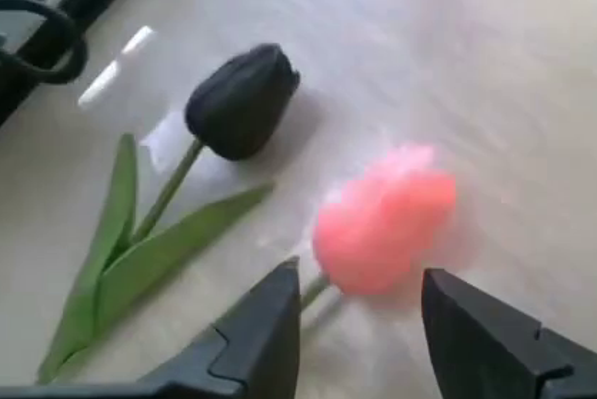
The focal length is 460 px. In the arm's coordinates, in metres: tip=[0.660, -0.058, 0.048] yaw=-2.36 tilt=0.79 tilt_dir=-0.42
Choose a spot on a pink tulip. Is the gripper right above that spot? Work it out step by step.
Pink tulip: pixel (383, 219)
Where the gripper would land: (406, 312)
Offset right in the picture ≈ -0.001 m
Offset up in the picture ≈ 0.023 m
Picture right, in the arm's axes = (cos(yaw), sin(yaw)) = (cos(-2.36), sin(-2.36)) = (-0.710, -0.704)
Picture up, in the arm's axes = (-sin(yaw), cos(yaw)) = (0.704, -0.710)
Move = offset right × picture right + offset up × picture up = -0.001 × (-0.710, -0.704) + 0.023 × (0.704, -0.710) = (0.017, -0.016) m
New position = tip + move = (0.660, -0.058) + (0.017, -0.016) = (0.677, -0.074) m
Length of the move = √(0.017² + (-0.016)²) = 0.023 m
Lined up (within 0.02 m)? 0.023 ≥ 0.02, so no
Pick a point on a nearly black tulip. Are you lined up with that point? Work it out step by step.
Nearly black tulip: pixel (242, 102)
Where the gripper would land: (406, 312)
Offset right in the picture ≈ -0.048 m
Offset up in the picture ≈ 0.070 m
Picture right, in the arm's axes = (cos(yaw), sin(yaw)) = (cos(-2.36), sin(-2.36)) = (-0.710, -0.704)
Picture up, in the arm's axes = (-sin(yaw), cos(yaw)) = (0.704, -0.710)
Move = offset right × picture right + offset up × picture up = -0.048 × (-0.710, -0.704) + 0.070 × (0.704, -0.710) = (0.083, -0.016) m
New position = tip + move = (0.660, -0.058) + (0.083, -0.016) = (0.743, -0.074) m
Length of the move = √(0.083² + (-0.016)²) = 0.085 m
Lined up (within 0.02 m)? 0.085 ≥ 0.02, so no
